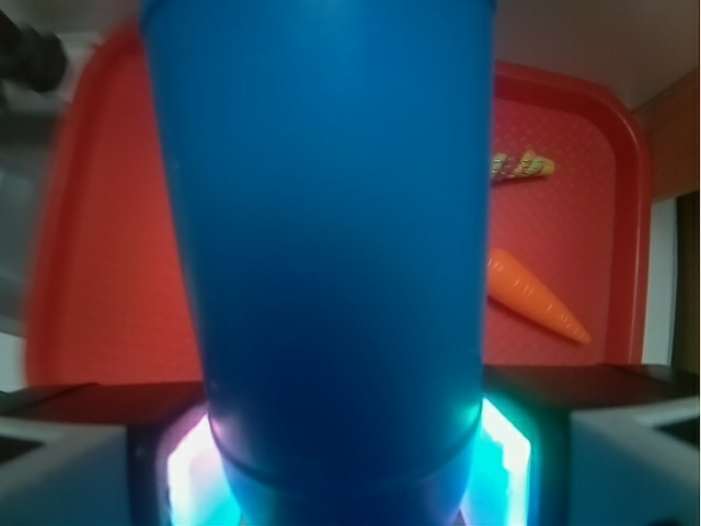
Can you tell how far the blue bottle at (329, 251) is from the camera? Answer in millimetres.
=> 47mm
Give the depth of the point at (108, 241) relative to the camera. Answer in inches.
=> 9.0in
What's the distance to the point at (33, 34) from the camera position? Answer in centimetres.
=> 23.0cm
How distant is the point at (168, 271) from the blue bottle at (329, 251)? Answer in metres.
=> 0.211m
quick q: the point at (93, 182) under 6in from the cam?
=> No
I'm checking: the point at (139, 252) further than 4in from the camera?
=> Yes
